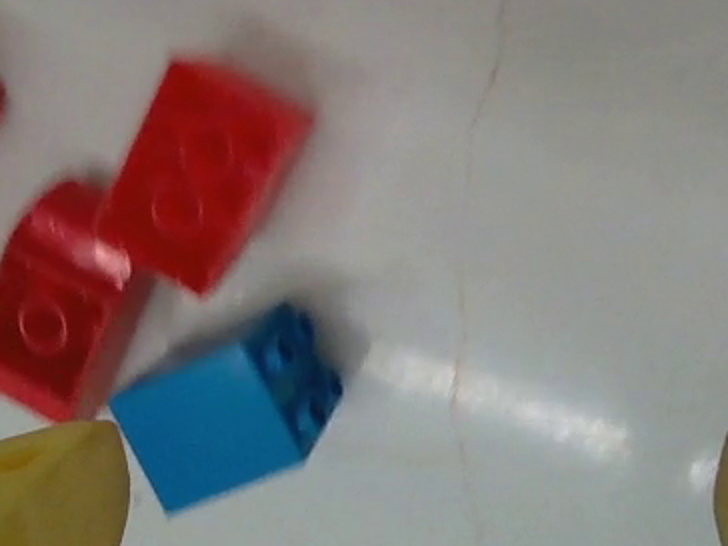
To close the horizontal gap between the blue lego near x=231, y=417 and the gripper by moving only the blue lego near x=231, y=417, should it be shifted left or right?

right

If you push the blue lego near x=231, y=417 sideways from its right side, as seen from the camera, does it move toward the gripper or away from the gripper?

away from the gripper

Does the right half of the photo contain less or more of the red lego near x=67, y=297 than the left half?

less

